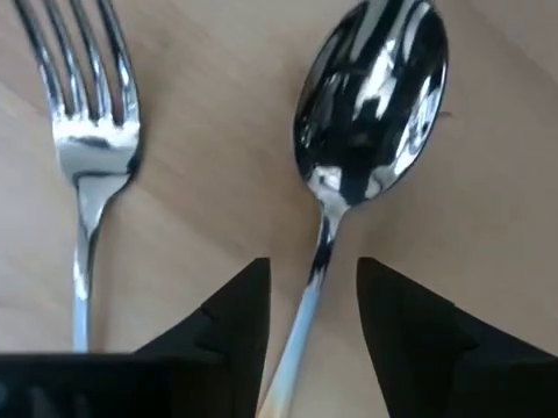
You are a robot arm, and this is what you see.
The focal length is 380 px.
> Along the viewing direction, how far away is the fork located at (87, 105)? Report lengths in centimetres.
10.4 centimetres
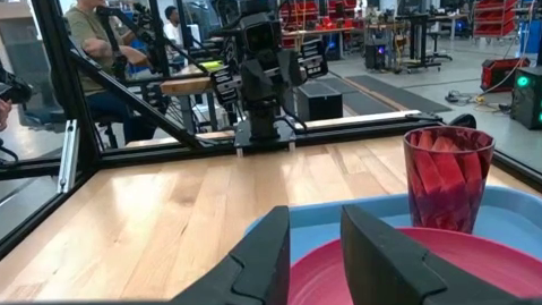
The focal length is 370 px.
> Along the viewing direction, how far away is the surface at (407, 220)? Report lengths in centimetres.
43.1 centimetres
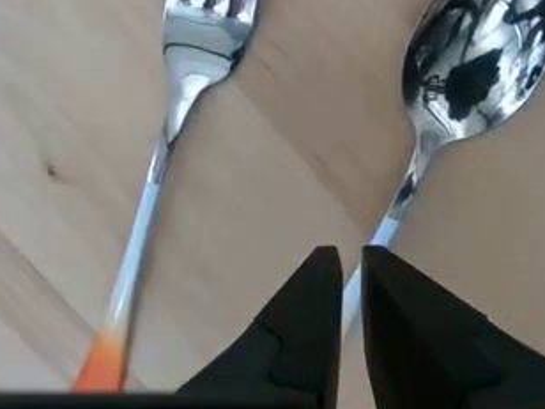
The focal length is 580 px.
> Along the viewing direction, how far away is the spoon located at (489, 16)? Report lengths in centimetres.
12.5 centimetres
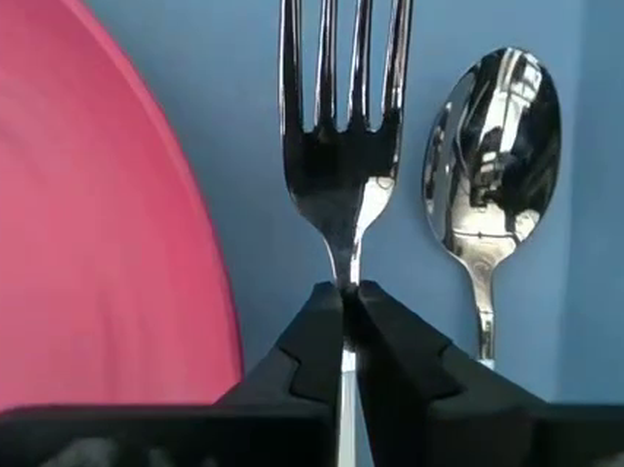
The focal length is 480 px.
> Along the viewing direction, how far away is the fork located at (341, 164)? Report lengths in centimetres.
10.5 centimetres
